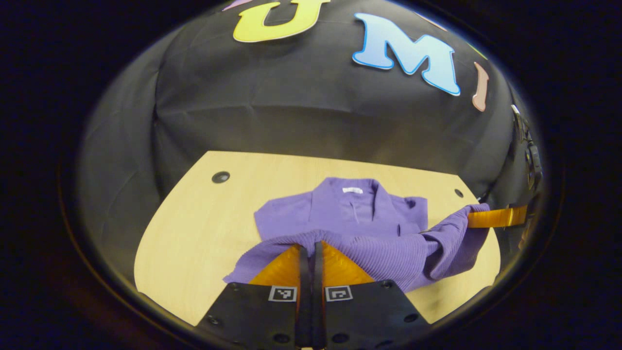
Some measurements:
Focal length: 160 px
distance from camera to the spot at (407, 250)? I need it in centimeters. It's 12.2 cm away.
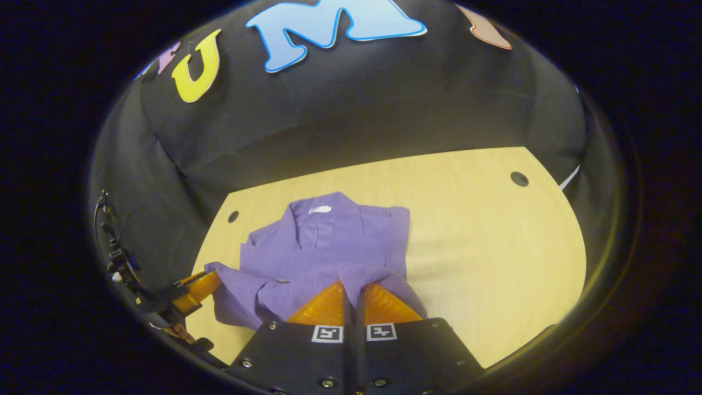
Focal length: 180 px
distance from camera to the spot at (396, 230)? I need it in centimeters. It's 29.2 cm away.
